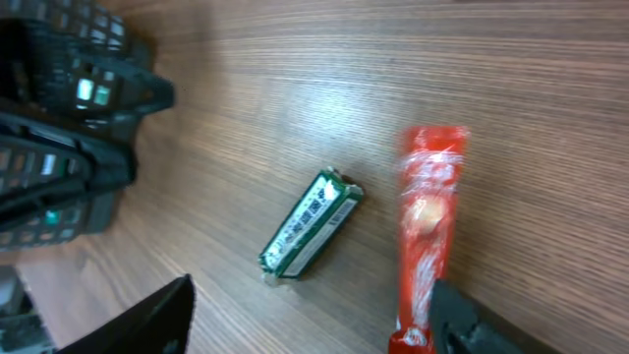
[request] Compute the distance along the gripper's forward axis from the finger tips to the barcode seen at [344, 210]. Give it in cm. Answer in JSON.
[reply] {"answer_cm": 13.9}
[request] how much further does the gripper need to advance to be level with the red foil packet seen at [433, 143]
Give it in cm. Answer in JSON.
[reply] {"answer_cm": 11.7}
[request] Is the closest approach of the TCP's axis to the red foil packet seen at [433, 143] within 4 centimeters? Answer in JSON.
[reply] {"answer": false}
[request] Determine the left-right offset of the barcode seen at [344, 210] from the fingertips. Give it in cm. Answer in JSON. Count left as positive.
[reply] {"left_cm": -2.4}
